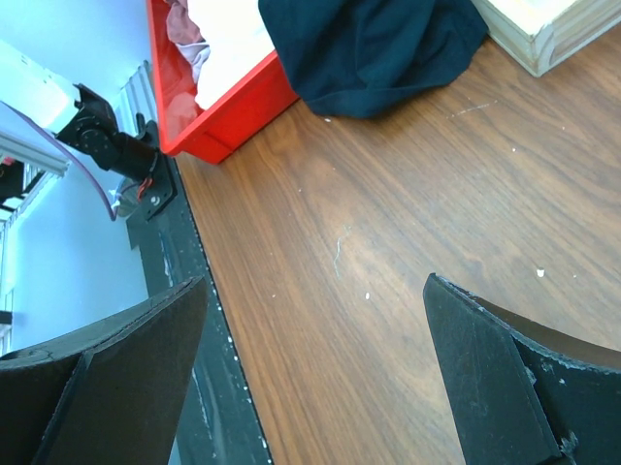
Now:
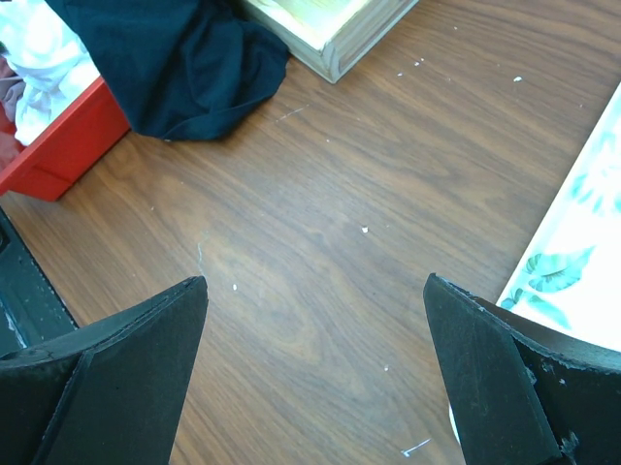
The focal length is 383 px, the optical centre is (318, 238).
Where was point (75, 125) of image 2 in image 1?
[244, 96]
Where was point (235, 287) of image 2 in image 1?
[367, 296]
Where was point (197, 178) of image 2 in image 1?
[350, 167]
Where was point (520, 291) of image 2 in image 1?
out of view
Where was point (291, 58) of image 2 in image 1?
[488, 41]
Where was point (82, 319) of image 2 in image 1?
[221, 282]
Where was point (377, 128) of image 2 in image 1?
[589, 144]
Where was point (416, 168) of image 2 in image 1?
out of view
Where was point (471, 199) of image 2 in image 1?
out of view
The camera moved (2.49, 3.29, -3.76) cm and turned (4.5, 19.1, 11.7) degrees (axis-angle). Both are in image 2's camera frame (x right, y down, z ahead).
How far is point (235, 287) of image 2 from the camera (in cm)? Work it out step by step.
Same point in image 1: (367, 296)
Lens distortion: small
Corrected for the turn = (367, 296) rotated by (-4.5, -19.1, -11.7) degrees = (253, 330)
Parallax in y = 330 − 287 = 43 px
Pixels from centre = 330 − 238 = 92 px
Depth = (focal length × move down − pixels from centre × move ahead) ÷ parallax = (383 × 3.29 − 92 × (-3.76)) ÷ 43 = (1260.07 − (-345.92)) ÷ 43 = 1605.99 ÷ 43 = 37.3 cm
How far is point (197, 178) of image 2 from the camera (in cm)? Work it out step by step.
Same point in image 1: (350, 167)
Lens distortion: small
Corrected for the turn = (350, 167) rotated by (-4.5, -19.1, -11.7) degrees = (209, 204)
Parallax in y = 204 − 178 = 26 px
Pixels from centre = 204 − 238 = -34 px
Depth = (focal length × move down − pixels from centre × move ahead) ÷ parallax = (383 × 3.29 − (-34) × (-3.76)) ÷ 26 = (1260.07 − 127.84) ÷ 26 = 1132.23 ÷ 26 = 43.5 cm
